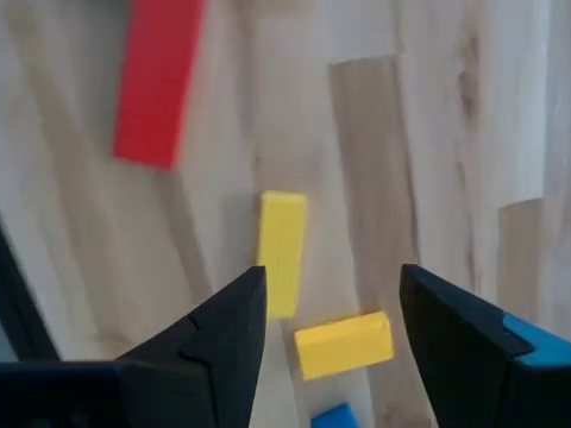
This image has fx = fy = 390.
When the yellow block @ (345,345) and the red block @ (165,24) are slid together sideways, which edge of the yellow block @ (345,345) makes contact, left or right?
Left.
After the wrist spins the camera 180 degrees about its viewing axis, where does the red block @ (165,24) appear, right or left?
Right.
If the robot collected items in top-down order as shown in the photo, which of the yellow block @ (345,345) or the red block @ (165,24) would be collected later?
The yellow block.
